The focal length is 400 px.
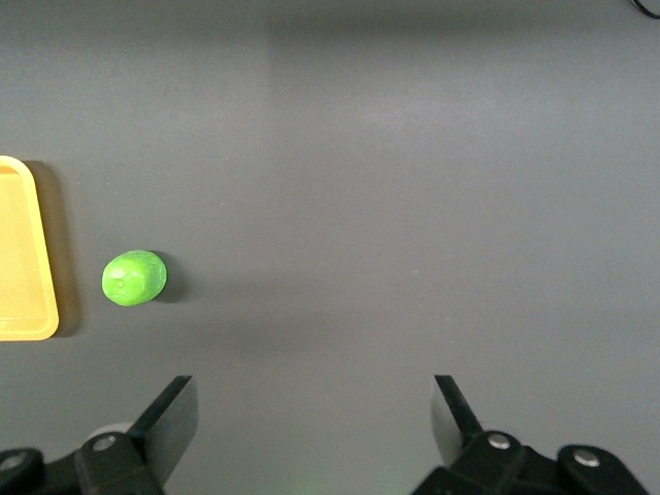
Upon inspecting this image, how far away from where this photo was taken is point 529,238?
0.56 metres

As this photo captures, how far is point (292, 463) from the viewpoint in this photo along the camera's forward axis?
2.117ft

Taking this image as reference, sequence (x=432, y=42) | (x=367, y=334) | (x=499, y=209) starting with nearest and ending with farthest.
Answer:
(x=432, y=42) → (x=499, y=209) → (x=367, y=334)

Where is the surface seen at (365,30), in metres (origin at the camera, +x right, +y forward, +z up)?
(0.042, 0.510, 0.281)

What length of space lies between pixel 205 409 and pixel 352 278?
317 mm

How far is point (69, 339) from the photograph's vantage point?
2.010ft

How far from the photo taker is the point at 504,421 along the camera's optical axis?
618 mm

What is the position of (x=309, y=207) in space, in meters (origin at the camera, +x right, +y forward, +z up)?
(-0.032, 0.559, 0.058)

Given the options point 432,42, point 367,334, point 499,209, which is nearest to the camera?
point 432,42

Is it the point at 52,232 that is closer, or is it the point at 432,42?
the point at 432,42

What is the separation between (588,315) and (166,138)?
2.140 feet

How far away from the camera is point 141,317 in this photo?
60.1 cm

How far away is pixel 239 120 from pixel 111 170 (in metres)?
0.20

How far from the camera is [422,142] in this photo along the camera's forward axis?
0.54m

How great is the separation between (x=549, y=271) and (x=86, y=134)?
2.227ft

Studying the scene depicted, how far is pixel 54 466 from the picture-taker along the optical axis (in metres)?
0.10

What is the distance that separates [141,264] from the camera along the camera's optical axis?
0.54 meters

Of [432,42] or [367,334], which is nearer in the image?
[432,42]

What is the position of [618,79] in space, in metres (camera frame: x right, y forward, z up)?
(0.370, 0.513, 0.220)

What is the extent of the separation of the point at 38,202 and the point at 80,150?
10.3 cm

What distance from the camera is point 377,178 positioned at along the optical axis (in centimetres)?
54.8

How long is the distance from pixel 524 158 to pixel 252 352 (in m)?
0.48
